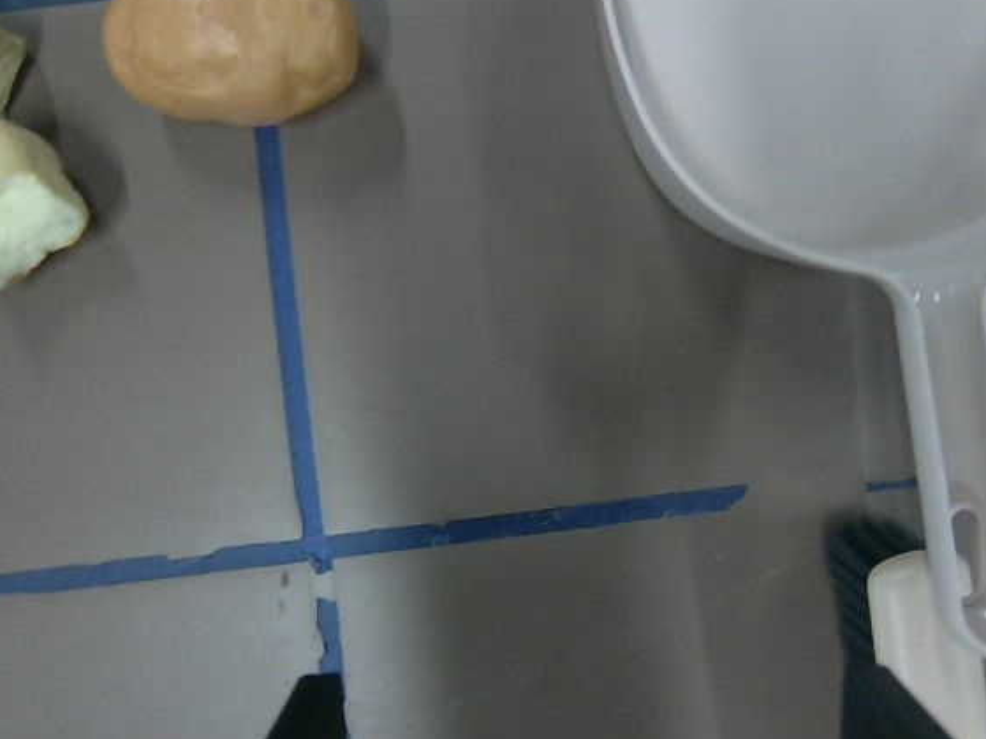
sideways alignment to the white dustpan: right by 13.1 cm
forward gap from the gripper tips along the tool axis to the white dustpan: 20.6 cm
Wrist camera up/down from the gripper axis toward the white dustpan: up
